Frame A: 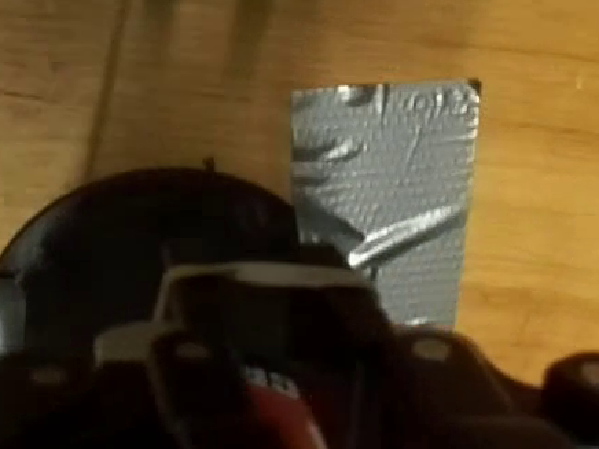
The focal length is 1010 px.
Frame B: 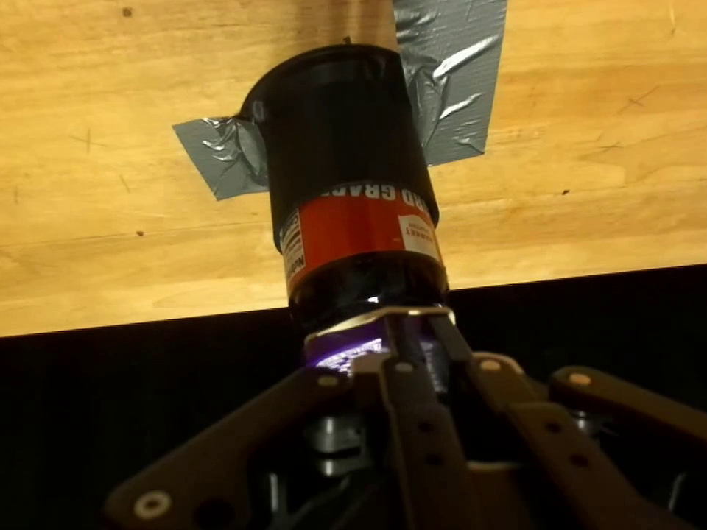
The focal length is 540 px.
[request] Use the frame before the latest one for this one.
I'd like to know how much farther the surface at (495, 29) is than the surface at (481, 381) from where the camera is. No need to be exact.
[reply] Approximately 6 in.
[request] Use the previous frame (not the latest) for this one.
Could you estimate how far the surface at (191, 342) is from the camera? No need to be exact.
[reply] 5 in or so.
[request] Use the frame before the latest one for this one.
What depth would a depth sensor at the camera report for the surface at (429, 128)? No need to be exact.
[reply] 11 in.
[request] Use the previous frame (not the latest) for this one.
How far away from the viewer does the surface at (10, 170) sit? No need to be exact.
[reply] I'd say 10 in.
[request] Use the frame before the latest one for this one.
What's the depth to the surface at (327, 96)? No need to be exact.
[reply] Looks like 10 in.
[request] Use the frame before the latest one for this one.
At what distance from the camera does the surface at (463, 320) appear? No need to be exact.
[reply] 12 in from the camera.
